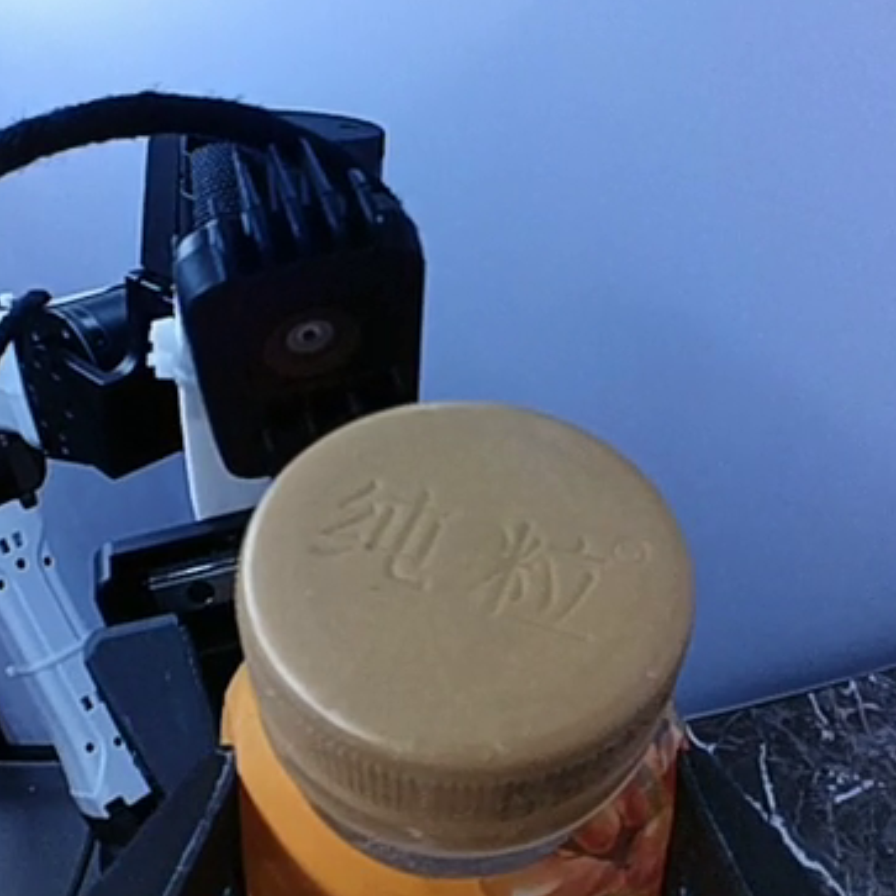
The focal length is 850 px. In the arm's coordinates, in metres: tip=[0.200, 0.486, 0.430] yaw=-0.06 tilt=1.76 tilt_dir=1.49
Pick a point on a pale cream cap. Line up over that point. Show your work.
Pale cream cap: at (465, 583)
Spot straight below the gripper: below the image
Error right in the image: about 0.005 m
Error up in the image: about -0.019 m, after correcting for the viewing angle (in raw pixels, the point is above the landing spot)
Image right, in the arm's axes = (cos(yaw), sin(yaw)) = (cos(-0.06), sin(-0.06)) = (0.998, -0.060)
Image up, in the arm's axes = (-sin(yaw), cos(yaw)) = (0.060, 0.998)
Move = error right * image right + error up * image up = 0.005 * (0.998, -0.060) + (-0.019) * (0.060, 0.998) = (0.004, -0.019) m
Target = tip + move = (0.200, 0.486) + (0.004, -0.019) = (0.204, 0.467) m
Length of the move = sqrt(0.004^2 + (-0.019)^2) = 0.019 m
Lined up before the move (within 0.02 m)? 0.019 < 0.02, so yes
